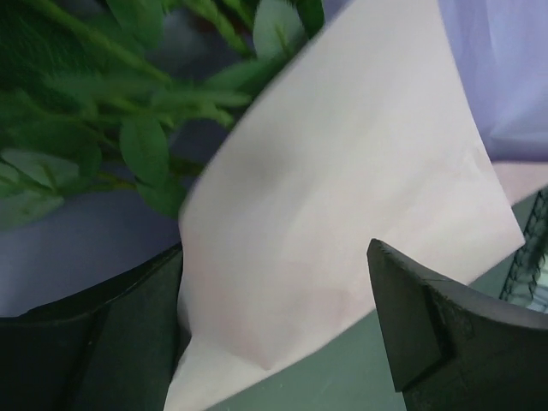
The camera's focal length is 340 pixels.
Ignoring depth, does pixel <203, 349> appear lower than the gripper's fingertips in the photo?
Yes.

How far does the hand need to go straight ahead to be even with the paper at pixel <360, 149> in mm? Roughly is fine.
Approx. 58 mm.

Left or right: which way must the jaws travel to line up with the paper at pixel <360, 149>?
Right, judging by the image.

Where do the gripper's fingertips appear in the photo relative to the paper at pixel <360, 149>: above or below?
The gripper's fingertips appear below the paper at pixel <360, 149> in the photo.

